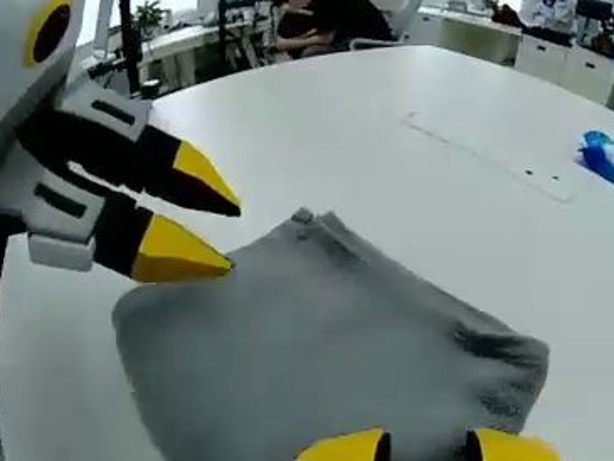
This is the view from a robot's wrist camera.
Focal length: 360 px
1. the depth at the point at <238, 315>? Measure in mm.
About 223mm
2. Depth reading at the point at <416, 95>? Measure in mm.
About 573mm
3. Estimate the distance between the camera and the point at <276, 118>. Measure in mm.
About 511mm
4. If I'm looking through this camera, how far away is the point at <317, 286>? Measure in mm.
About 237mm
5. In this picture, how far from the camera is the point at <411, 413>? Measure in mm.
About 157mm
6. Which is closer to where the photo was taken from, the point at <576, 325> or the point at <256, 185>?
The point at <576, 325>
